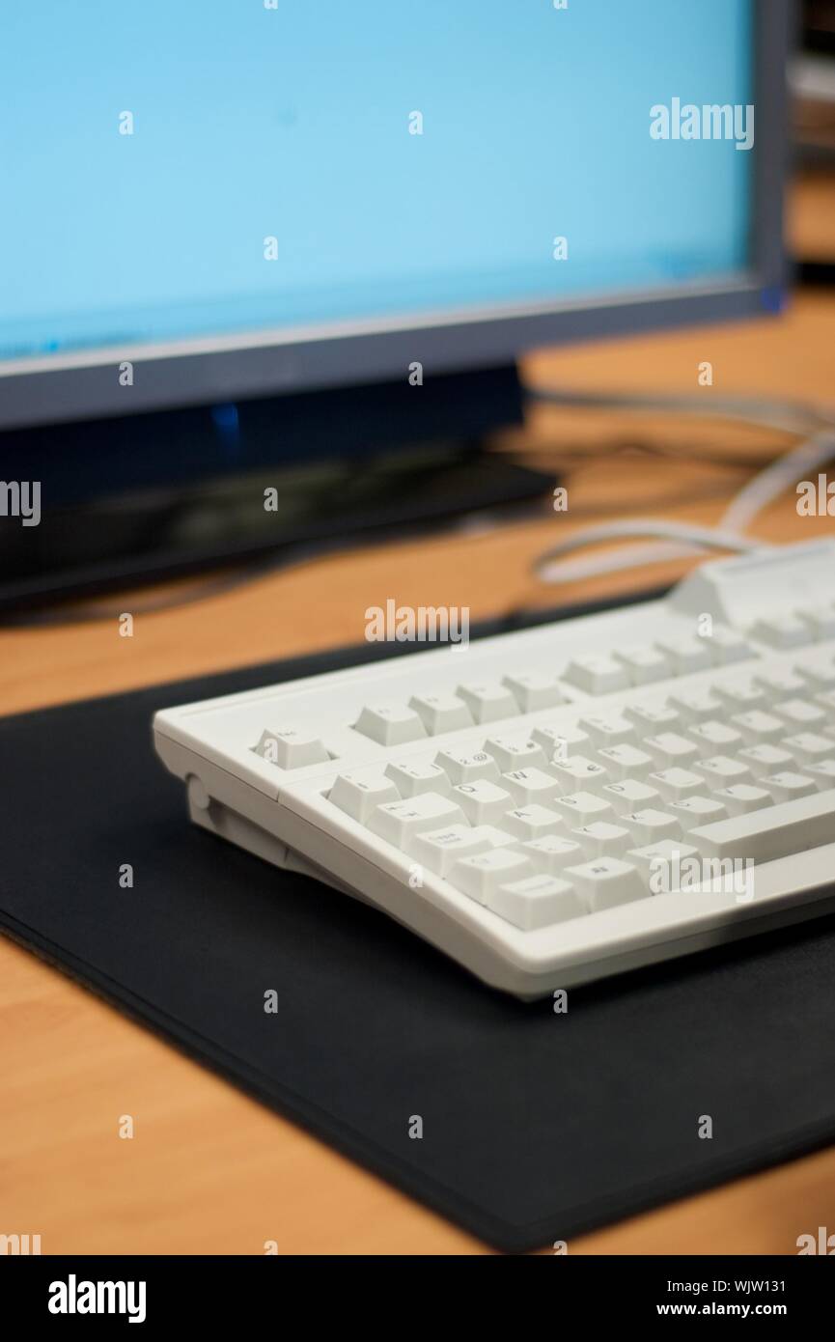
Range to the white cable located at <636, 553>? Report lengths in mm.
It's about 1033 millimetres away.

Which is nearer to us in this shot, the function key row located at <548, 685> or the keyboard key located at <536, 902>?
That's the keyboard key.

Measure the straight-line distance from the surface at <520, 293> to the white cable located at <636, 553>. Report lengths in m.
Roughly 0.133 metres in a straight line.

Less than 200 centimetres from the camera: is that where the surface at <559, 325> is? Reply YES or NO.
YES

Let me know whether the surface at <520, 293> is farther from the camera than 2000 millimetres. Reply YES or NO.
NO

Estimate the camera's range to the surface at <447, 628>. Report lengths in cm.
About 97.7 centimetres from the camera.

